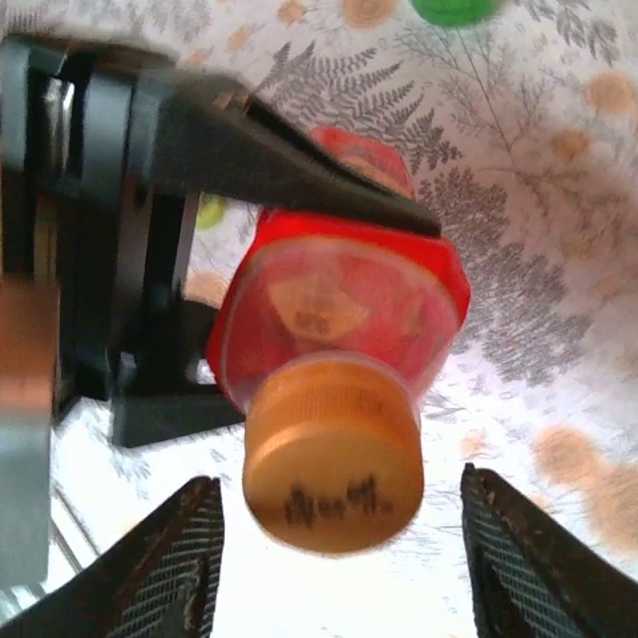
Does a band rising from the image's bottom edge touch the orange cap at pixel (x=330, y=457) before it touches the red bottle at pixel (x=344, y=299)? yes
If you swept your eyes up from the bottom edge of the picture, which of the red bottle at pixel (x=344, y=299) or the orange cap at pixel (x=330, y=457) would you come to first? the orange cap
